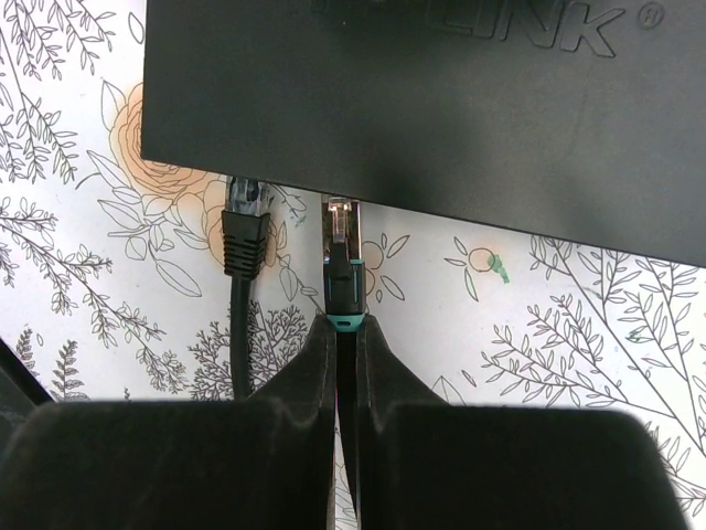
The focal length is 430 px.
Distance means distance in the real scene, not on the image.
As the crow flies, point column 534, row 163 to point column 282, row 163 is 6 cm.
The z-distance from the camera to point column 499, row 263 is 14 cm.
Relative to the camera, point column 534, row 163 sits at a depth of 11 cm.
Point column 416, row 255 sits 14 cm from the camera.
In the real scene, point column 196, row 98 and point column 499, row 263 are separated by 10 cm, point to point.
